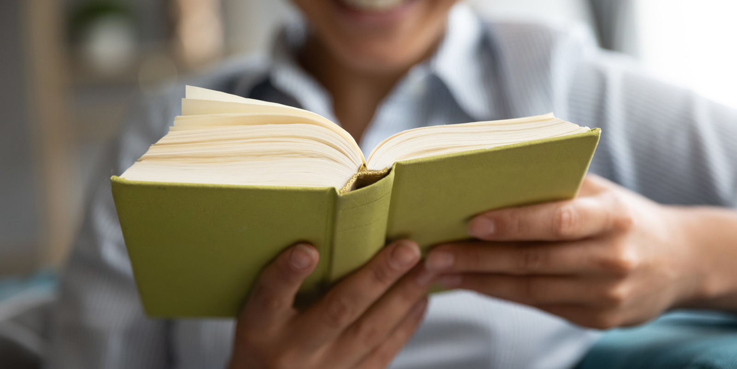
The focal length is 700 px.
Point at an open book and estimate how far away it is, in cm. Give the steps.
Location: (318, 193)
Edge pixels: (123, 223), (595, 145)
Apparent span = sqrt((595 - 123)^2 + (223 - 145)^2) = 478 px
Real span ≈ 26.5 cm
Depth = focal length * real span / apparent span = 700 * 26.5 / 478 = 38.8 cm
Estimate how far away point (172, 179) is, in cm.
36.5
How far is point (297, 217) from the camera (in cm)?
38.6
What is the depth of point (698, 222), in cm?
51.4
